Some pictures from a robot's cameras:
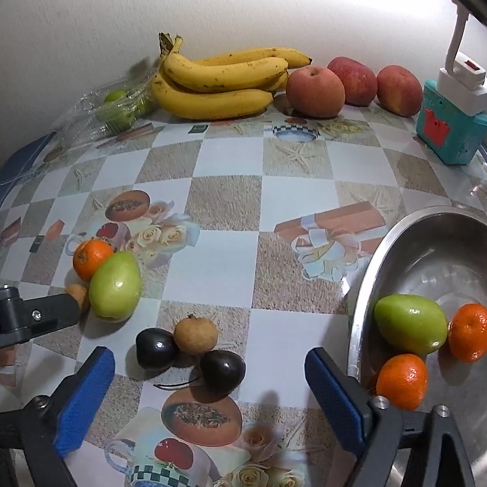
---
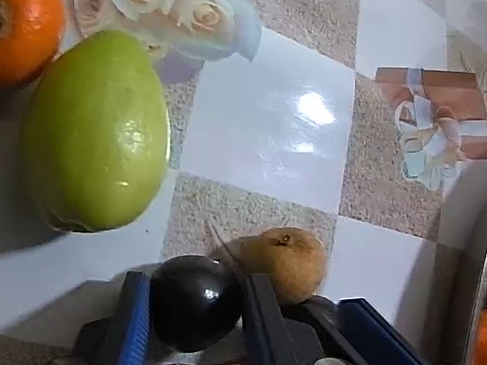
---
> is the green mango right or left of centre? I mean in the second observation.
Left.
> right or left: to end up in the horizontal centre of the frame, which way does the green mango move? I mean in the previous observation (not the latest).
Left.
